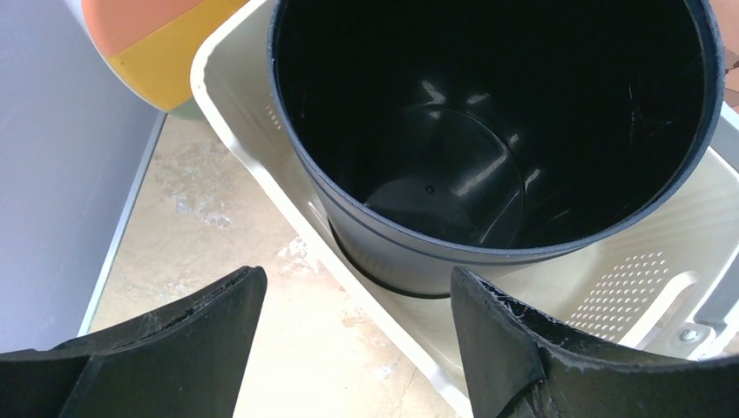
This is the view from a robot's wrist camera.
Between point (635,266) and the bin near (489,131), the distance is 7.9 inches.
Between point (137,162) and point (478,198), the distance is 16.7 inches.
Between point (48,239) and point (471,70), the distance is 18.8 inches.
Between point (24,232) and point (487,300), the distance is 18.4 inches.
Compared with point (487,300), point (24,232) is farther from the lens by 10.6 inches.
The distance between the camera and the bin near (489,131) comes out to 16.9 inches.
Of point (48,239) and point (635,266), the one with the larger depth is point (48,239).
